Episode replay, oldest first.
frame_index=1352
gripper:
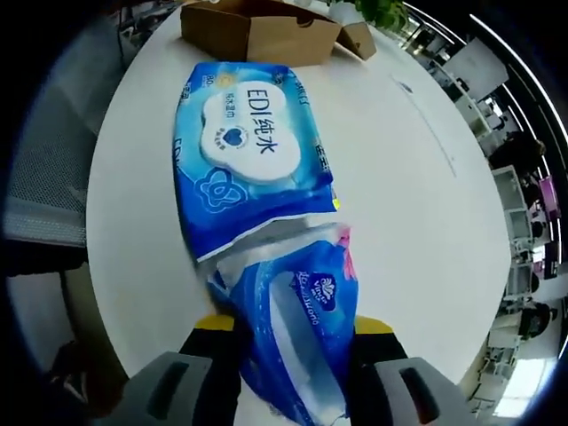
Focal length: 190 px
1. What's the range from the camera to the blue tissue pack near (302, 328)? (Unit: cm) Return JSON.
{"answer_cm": 7.0}
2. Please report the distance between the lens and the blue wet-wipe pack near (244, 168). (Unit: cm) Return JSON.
{"answer_cm": 11.3}
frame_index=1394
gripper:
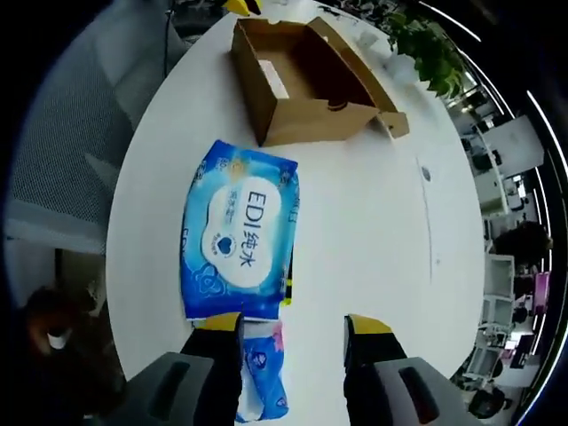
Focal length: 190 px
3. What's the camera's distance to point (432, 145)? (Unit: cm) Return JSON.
{"answer_cm": 42.3}
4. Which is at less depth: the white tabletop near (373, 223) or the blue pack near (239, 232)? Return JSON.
{"answer": "blue pack"}
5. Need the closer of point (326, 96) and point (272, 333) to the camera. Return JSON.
{"answer": "point (272, 333)"}
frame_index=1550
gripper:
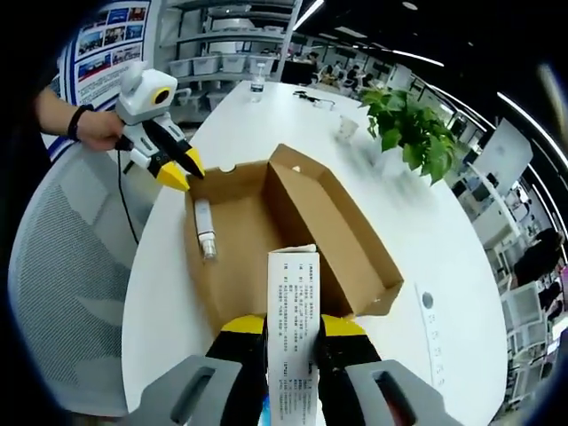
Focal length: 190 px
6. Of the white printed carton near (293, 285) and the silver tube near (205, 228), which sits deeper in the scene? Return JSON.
{"answer": "silver tube"}
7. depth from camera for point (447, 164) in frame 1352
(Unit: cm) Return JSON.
{"answer_cm": 26.4}
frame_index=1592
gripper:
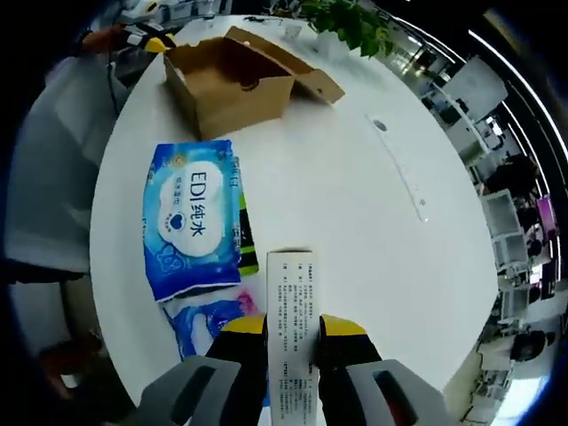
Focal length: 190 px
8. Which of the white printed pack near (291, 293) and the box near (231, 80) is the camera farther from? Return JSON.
{"answer": "box"}
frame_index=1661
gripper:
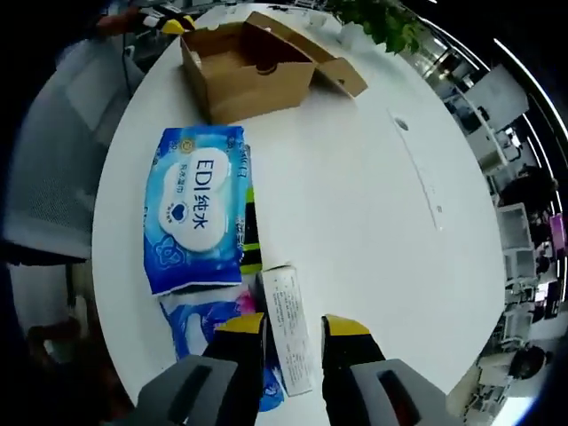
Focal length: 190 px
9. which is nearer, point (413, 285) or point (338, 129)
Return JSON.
{"answer": "point (413, 285)"}
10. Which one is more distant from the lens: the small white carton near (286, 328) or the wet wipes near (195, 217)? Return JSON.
{"answer": "wet wipes"}
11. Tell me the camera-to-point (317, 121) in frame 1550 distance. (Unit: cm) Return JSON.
{"answer_cm": 72.9}
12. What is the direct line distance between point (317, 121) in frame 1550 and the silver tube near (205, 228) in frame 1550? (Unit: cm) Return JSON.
{"answer_cm": 69.5}
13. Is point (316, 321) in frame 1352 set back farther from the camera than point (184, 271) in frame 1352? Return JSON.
{"answer": false}
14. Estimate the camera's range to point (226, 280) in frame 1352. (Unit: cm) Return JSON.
{"answer_cm": 9.5}
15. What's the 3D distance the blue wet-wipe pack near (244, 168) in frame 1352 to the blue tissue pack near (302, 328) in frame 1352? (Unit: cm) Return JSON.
{"answer_cm": 9.8}
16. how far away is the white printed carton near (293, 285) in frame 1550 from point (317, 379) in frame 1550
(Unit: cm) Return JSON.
{"answer_cm": 5.6}
